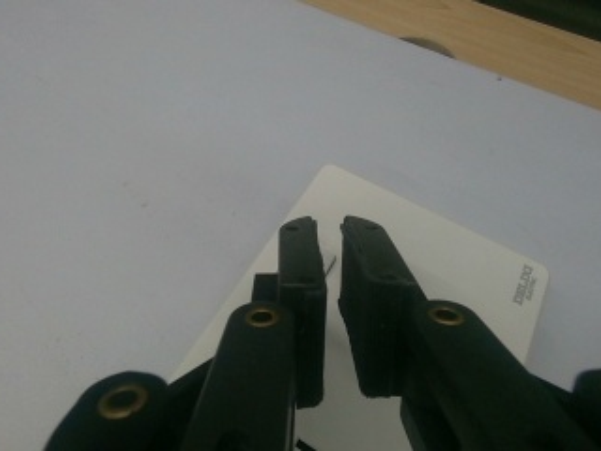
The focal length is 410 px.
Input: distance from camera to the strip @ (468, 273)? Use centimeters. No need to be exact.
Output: 14 cm
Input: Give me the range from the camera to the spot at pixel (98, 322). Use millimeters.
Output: 143 mm
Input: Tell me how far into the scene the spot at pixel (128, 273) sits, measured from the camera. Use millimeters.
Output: 154 mm
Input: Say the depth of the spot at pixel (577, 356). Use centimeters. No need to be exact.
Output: 15 cm
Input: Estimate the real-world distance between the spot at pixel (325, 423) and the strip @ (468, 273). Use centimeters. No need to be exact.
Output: 7 cm
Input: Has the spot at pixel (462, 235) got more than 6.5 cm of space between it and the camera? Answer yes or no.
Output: yes
